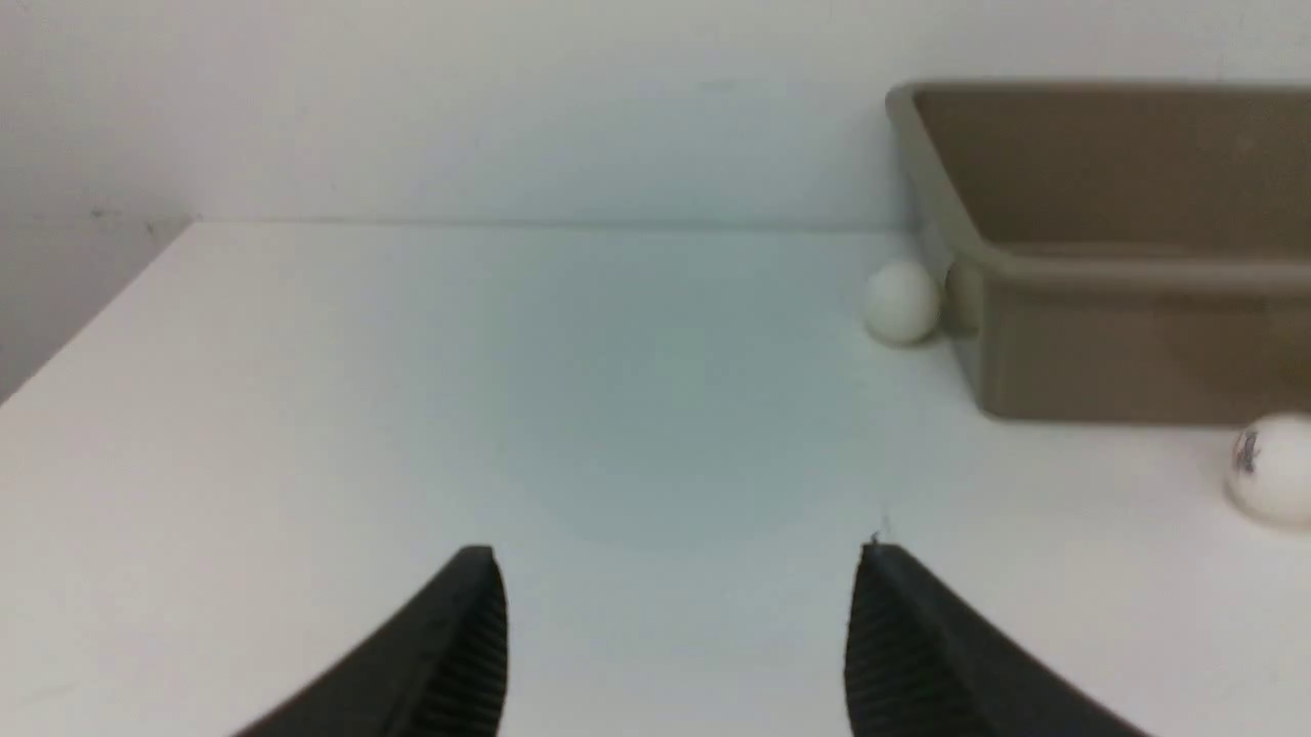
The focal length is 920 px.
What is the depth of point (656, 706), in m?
0.304
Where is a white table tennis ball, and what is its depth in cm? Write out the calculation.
Location: (903, 298)
Endpoints: (901, 260), (901, 344)
Apparent size = 344 - 260 = 84 px
True size ≈ 4.3 cm
Depth = focal length · true size / apparent size = 920 · 4.3 / 84 = 47.1 cm
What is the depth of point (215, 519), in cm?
37.2
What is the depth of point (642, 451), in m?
0.412
